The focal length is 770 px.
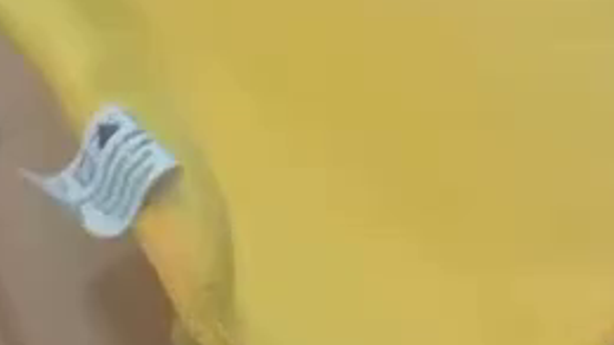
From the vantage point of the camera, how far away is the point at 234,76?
14.00 inches

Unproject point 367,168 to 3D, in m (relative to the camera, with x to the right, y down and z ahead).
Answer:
(0.022, -0.001, 0.319)

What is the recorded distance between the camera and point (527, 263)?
288 mm

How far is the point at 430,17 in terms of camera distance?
349 millimetres

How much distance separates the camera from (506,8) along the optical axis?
34.4 centimetres

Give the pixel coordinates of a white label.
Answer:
[116, 176]

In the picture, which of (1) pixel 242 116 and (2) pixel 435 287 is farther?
(1) pixel 242 116

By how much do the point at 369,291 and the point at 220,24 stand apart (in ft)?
0.50

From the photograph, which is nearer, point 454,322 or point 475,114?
point 454,322

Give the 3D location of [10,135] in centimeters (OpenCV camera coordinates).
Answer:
(-14.8, -2.0, 36.8)

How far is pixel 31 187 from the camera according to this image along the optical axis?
0.35 m

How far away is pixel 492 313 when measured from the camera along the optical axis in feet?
0.92

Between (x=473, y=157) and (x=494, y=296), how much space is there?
5.7 centimetres

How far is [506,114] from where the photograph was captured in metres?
0.32

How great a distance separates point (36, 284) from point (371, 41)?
180 millimetres

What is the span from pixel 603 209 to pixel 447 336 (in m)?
0.07

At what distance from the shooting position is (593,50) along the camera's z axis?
325 mm
